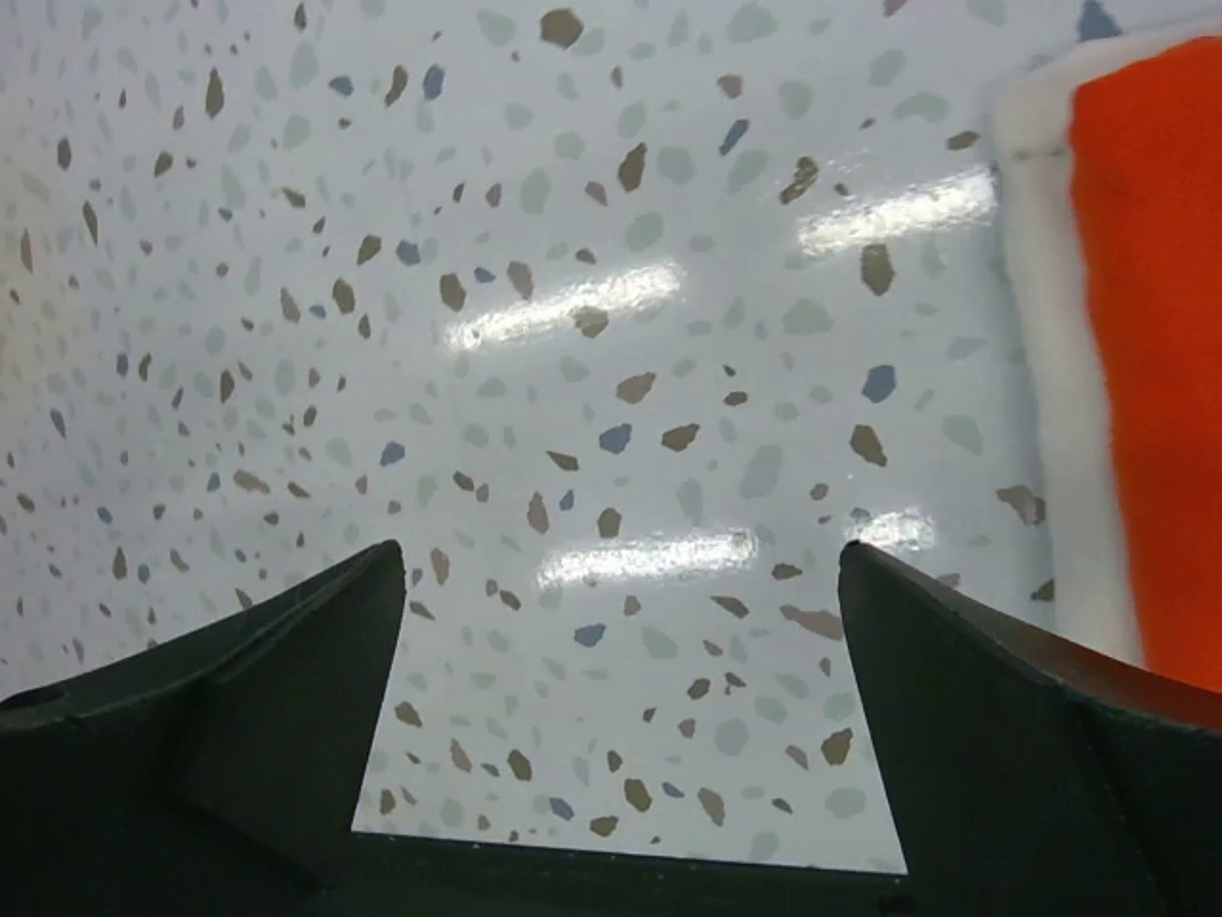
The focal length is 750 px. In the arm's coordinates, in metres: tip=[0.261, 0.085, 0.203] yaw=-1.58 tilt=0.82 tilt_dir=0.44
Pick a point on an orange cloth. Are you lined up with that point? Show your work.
Orange cloth: at (1148, 119)
Spot straight below the gripper: (809, 450)
Offset right in the image ~ 0.098 m
Offset up in the image ~ 0.099 m
Image right, in the arm's axes = (cos(yaw), sin(yaw)) = (cos(-1.58), sin(-1.58)) = (-0.009, -1.000)
Image up, in the arm's axes = (-sin(yaw), cos(yaw)) = (1.000, -0.009)
Move = offset right * image right + offset up * image up = 0.098 * (-0.009, -1.000) + 0.099 * (1.000, -0.009) = (0.098, -0.099) m
New position = tip + move = (0.261, 0.085) + (0.098, -0.099) = (0.359, -0.014) m
Distance to move = sqrt(0.098**2 + (-0.099)**2) = 0.139 m
Lined up (within 0.02 m)? 0.139 >= 0.02, so no
